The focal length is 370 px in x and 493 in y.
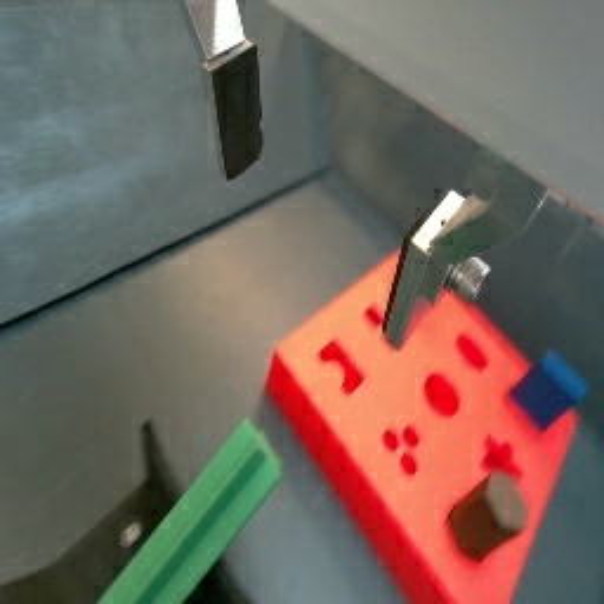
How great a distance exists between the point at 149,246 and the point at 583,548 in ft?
1.663

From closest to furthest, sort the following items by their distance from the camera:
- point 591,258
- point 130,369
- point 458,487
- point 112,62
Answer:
point 458,487 < point 130,369 < point 112,62 < point 591,258

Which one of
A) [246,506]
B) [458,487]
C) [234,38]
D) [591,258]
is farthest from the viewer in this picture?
[591,258]

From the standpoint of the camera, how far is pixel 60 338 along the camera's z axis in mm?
338

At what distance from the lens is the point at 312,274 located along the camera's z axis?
46.7cm

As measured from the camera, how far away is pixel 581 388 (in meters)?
0.333

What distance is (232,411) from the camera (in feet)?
1.133

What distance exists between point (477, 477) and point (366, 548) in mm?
106

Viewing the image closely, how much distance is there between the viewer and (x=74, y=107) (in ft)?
1.195

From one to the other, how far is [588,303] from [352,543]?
13.66 inches

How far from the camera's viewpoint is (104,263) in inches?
14.89

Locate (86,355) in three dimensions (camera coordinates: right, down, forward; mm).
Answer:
(-193, 37, 337)

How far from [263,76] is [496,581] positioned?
502mm

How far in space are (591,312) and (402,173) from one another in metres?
0.262

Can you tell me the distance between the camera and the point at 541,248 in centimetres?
44.2

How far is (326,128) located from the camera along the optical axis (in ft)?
1.939

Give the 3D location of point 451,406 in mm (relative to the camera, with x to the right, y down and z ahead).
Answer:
(155, 78, 362)

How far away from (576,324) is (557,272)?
0.051 meters

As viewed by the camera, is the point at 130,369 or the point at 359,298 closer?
the point at 130,369

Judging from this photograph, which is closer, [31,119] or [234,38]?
[234,38]

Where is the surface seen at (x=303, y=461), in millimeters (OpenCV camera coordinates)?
(7, 110, 338)

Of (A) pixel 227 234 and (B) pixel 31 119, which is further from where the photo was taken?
(A) pixel 227 234

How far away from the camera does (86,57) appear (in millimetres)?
373
